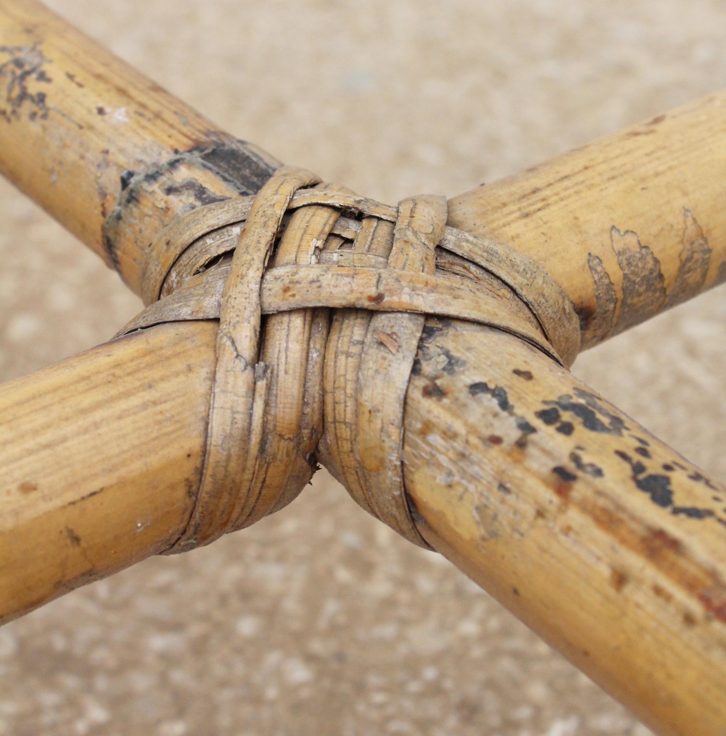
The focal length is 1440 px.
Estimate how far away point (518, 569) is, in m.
0.22
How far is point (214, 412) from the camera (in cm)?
23.5
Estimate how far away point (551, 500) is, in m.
0.22
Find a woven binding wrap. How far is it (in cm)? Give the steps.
Location: (325, 351)
Edge pixels: (171, 550), (495, 241)
Size in the image = √((495 - 171)² + (550 - 241)²) = 448 px
True size ≈ 7.5 cm
Distance = focal length · true size / size in the image = 1440 · 7.5 / 448 = 24.1 cm
